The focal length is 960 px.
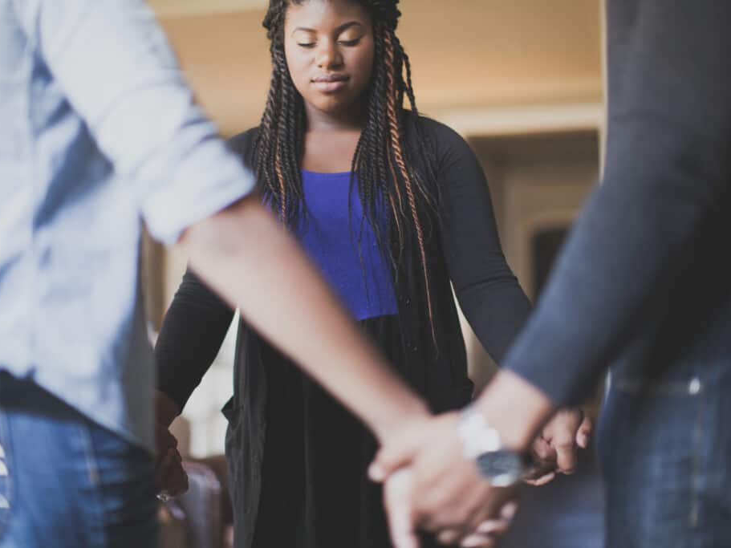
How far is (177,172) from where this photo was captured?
28.7 inches

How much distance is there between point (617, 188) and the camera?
801mm

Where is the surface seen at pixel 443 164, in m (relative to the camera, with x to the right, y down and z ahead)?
(0.12, -0.17, 1.49)

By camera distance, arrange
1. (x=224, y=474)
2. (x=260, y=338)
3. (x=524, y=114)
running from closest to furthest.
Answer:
(x=260, y=338) → (x=224, y=474) → (x=524, y=114)

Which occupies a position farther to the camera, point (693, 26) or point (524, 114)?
point (524, 114)

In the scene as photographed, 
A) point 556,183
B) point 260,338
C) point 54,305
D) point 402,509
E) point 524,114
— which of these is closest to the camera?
point 54,305

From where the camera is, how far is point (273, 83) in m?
1.62

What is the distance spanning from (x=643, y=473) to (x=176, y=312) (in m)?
0.84

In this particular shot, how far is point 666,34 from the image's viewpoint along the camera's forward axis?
2.56 ft

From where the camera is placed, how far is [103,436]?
2.44ft

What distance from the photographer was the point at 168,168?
28.7 inches

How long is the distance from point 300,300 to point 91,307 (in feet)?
0.53

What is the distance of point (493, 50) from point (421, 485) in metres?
6.28

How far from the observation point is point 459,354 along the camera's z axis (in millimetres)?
1484

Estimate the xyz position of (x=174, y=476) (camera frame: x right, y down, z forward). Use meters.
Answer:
(-0.27, 0.29, 1.37)

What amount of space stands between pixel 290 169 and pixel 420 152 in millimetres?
204

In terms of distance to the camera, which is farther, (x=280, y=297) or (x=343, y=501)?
(x=343, y=501)

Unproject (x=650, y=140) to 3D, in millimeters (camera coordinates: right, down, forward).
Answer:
(230, -108, 784)

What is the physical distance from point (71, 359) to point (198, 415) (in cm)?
767

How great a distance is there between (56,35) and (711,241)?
1.82ft

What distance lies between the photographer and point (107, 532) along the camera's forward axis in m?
0.74

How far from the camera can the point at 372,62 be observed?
151 cm

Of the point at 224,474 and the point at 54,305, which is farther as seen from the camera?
the point at 224,474
